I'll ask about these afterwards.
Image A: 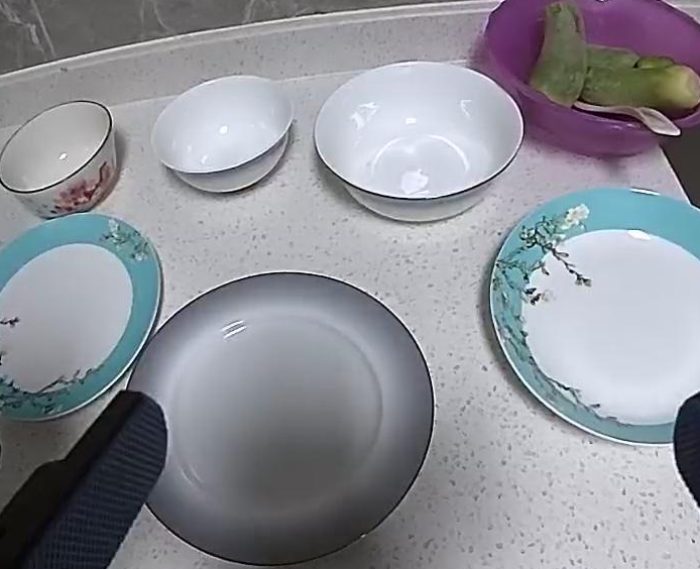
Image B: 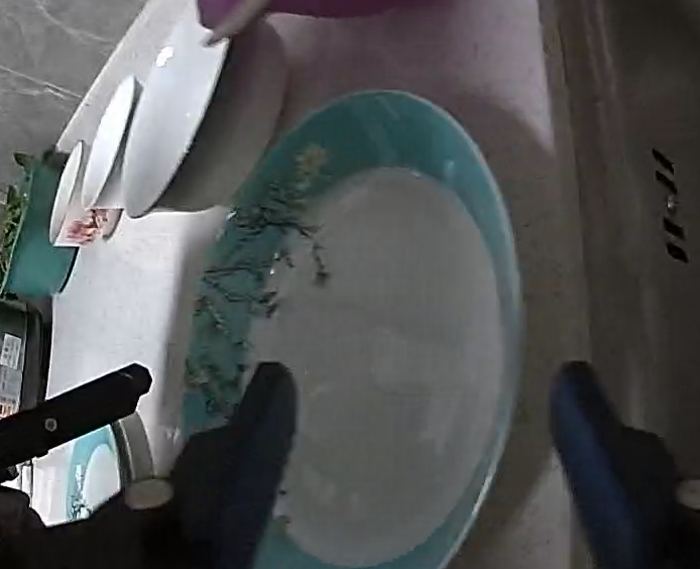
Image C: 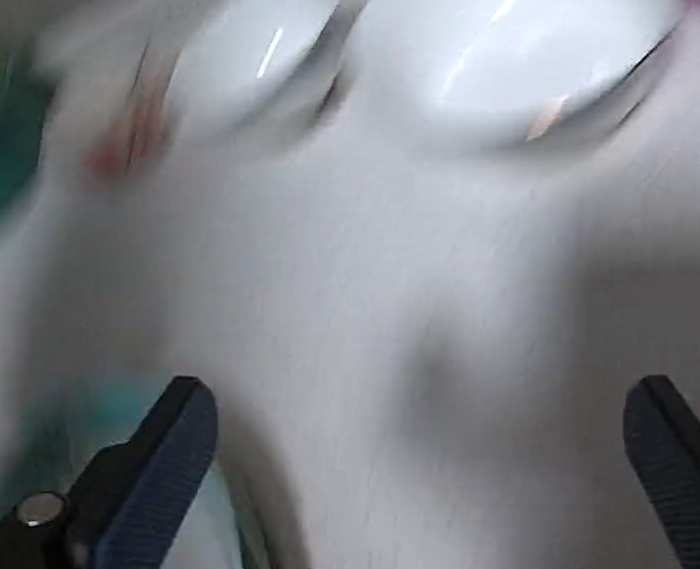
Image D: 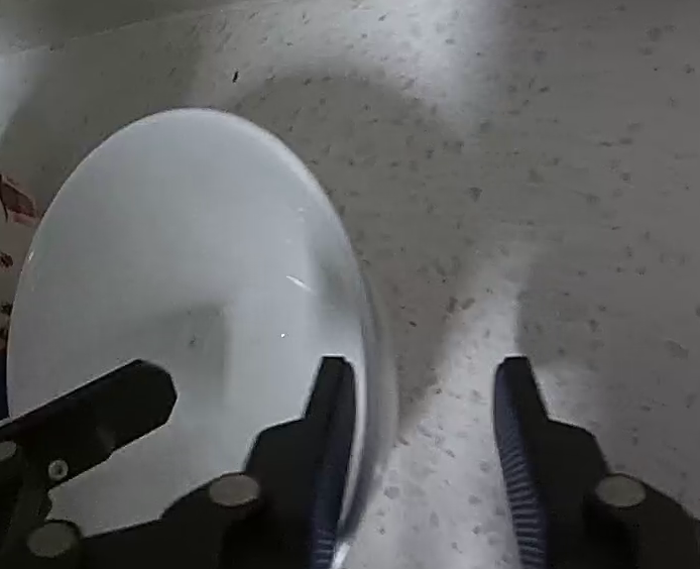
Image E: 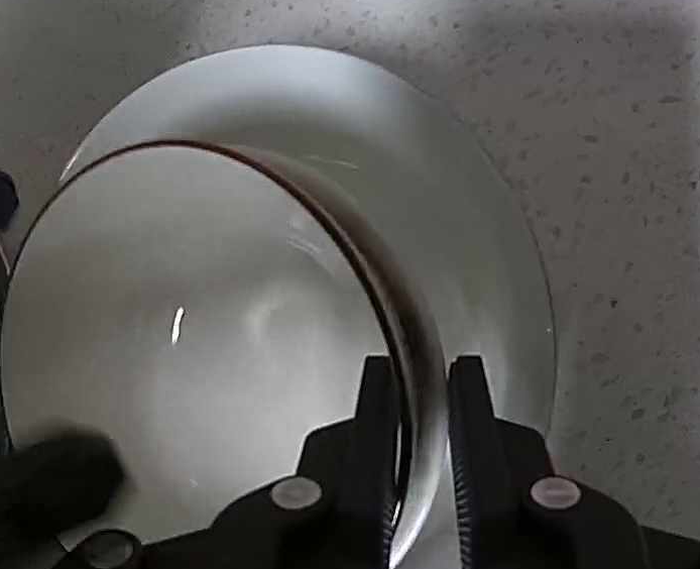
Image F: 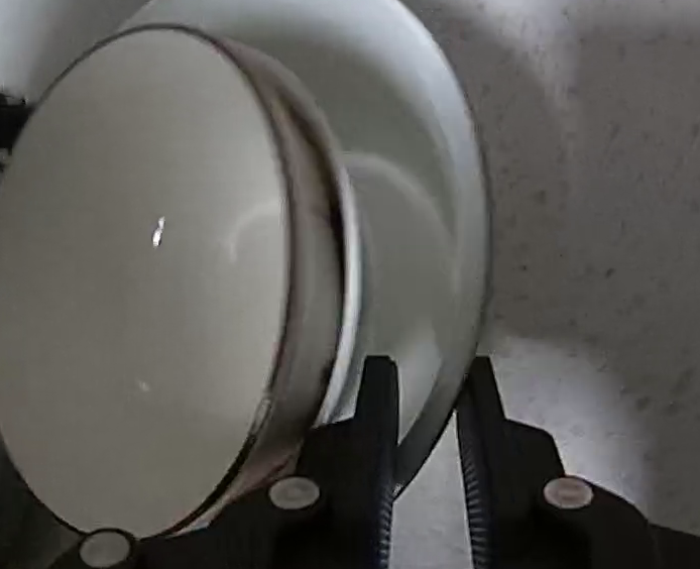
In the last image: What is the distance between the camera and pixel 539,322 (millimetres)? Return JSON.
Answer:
{"value_mm": 162}
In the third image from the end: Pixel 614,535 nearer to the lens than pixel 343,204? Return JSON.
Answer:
{"value": true}
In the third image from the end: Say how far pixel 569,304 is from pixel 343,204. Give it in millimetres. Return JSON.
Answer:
{"value_mm": 73}
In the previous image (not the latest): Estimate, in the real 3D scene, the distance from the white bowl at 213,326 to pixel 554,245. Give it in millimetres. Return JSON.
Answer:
{"value_mm": 105}
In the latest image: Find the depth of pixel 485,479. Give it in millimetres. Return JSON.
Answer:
{"value_mm": 88}
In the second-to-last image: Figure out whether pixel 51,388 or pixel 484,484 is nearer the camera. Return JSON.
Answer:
{"value": "pixel 484,484"}
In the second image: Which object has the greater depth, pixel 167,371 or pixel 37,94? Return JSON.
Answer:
{"value": "pixel 37,94"}
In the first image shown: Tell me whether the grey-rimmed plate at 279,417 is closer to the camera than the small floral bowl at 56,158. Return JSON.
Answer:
{"value": true}
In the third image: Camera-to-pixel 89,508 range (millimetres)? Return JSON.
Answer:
{"value_mm": 81}
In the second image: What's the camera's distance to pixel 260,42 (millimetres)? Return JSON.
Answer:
{"value_mm": 303}
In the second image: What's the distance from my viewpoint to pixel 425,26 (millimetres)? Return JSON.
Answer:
{"value_mm": 268}
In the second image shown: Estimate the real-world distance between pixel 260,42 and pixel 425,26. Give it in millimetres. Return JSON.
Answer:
{"value_mm": 88}
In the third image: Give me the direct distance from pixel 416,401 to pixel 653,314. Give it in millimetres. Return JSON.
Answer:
{"value_mm": 107}
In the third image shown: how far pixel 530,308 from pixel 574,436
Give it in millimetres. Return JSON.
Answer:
{"value_mm": 60}
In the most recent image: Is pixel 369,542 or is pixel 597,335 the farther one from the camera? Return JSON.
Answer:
{"value": "pixel 597,335"}
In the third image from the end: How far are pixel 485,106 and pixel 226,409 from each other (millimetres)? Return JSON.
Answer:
{"value_mm": 115}
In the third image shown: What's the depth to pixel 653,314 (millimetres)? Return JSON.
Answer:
{"value_mm": 231}
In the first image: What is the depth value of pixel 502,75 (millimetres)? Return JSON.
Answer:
{"value_mm": 461}
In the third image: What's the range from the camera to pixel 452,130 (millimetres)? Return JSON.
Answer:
{"value_mm": 329}
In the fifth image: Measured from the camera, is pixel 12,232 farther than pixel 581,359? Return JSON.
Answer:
{"value": true}
